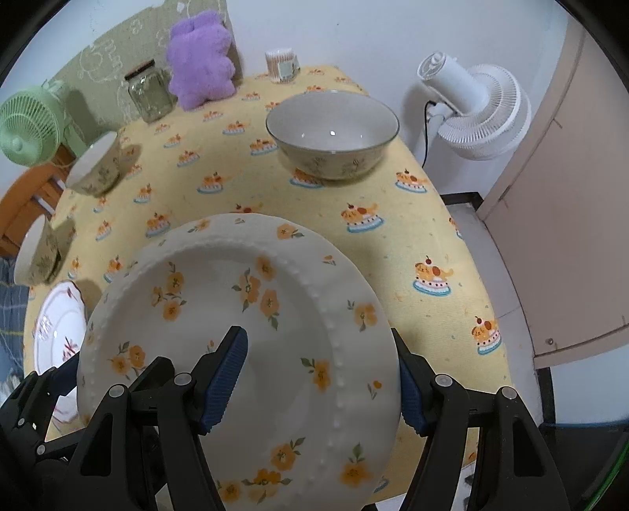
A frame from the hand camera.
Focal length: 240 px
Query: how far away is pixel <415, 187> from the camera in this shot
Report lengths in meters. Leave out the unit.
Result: 0.243
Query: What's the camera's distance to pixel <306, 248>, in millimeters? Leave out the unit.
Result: 123
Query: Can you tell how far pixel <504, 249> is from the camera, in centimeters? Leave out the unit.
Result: 93.8
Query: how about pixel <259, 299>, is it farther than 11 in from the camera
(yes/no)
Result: No
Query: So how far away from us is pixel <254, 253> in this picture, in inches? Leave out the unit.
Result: 5.0
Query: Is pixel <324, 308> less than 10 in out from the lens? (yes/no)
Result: Yes
